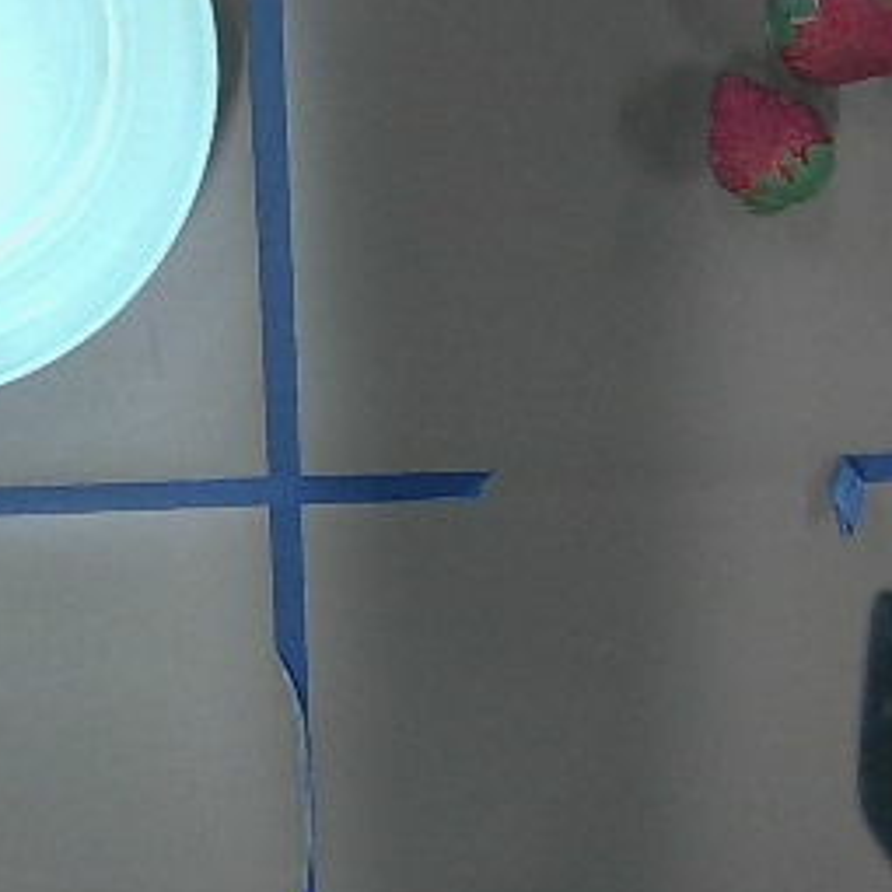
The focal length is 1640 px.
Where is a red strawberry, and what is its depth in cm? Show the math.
Location: (771, 155)
Endpoints: (711, 127), (826, 178)
Span in pixels = √((826 − 711)² + (178 − 127)²) = 126 px
Physical span ≈ 3.3 cm
Depth = focal length × physical span / span in pixels = 1640 × 3.3 / 126 = 43.0 cm
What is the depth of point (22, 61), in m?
0.45
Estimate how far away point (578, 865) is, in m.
0.55
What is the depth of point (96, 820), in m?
0.54
